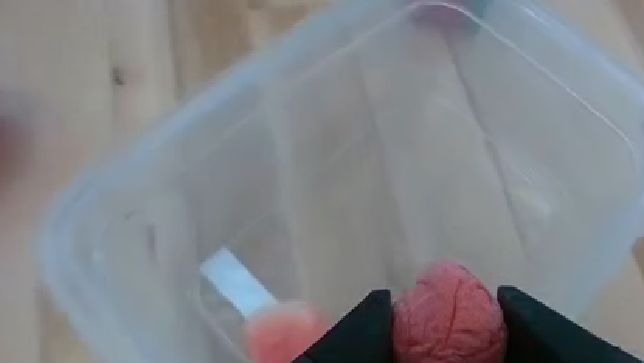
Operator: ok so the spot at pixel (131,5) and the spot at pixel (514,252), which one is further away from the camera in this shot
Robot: Given the spot at pixel (131,5) and the spot at pixel (514,252), the farther one from the lens is the spot at pixel (131,5).
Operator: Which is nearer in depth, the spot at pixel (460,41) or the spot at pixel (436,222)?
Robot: Between the spot at pixel (460,41) and the spot at pixel (436,222), the one that comes first in depth is the spot at pixel (436,222).
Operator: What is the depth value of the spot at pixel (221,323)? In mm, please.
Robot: Along the camera's viewing axis, the spot at pixel (221,323) is 179 millimetres out.
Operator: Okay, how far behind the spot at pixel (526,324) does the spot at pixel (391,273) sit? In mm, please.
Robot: The spot at pixel (391,273) is farther from the camera than the spot at pixel (526,324) by 104 millimetres.
